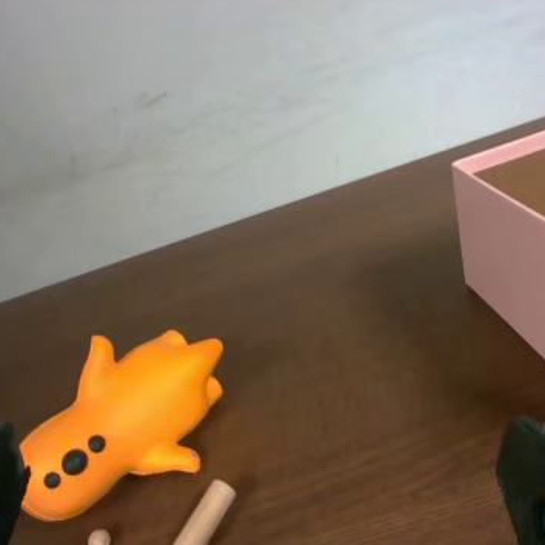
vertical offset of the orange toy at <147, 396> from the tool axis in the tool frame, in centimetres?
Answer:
13.5 down
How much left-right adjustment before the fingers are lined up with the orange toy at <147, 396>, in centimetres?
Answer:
7.4 left
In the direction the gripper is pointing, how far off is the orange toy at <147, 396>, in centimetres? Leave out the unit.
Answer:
17.3
